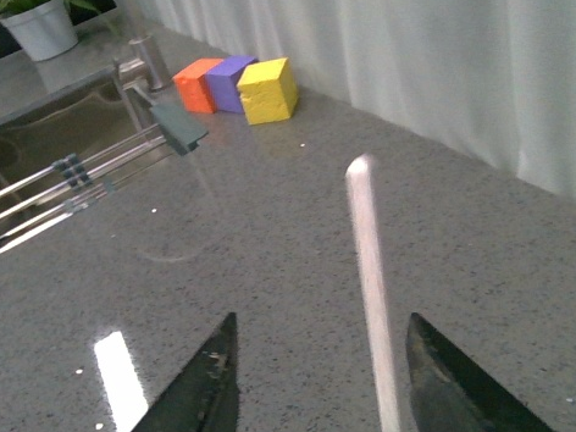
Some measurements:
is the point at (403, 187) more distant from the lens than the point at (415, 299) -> yes
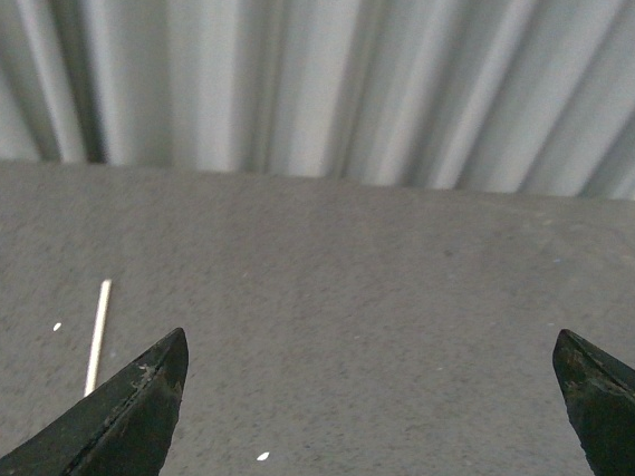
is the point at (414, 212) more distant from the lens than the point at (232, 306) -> yes
